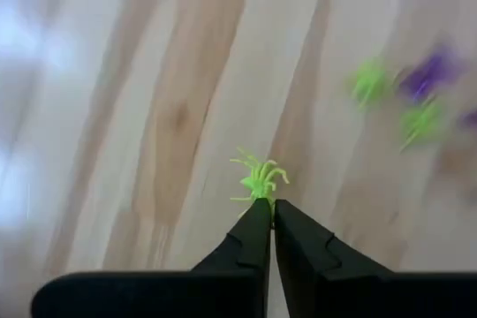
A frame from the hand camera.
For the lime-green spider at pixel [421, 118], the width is 0.9 in.
